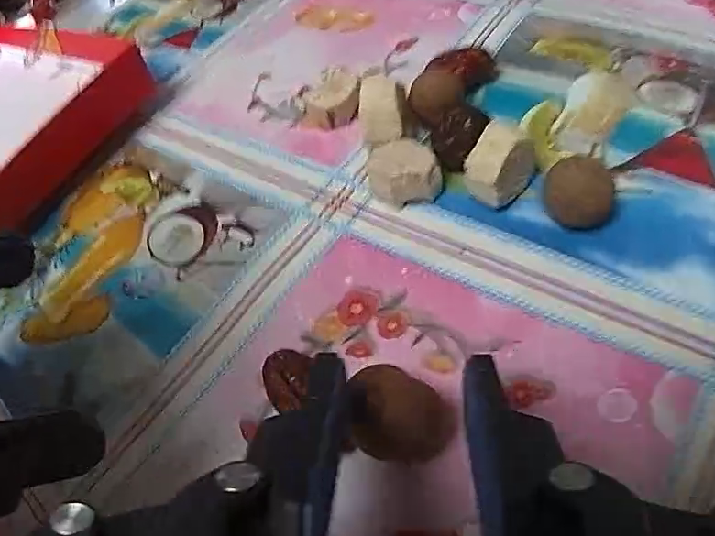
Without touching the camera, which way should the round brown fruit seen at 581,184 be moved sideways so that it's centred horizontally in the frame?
left
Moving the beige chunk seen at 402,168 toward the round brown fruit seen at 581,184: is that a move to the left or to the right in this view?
right
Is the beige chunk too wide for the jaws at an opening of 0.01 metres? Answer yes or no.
yes
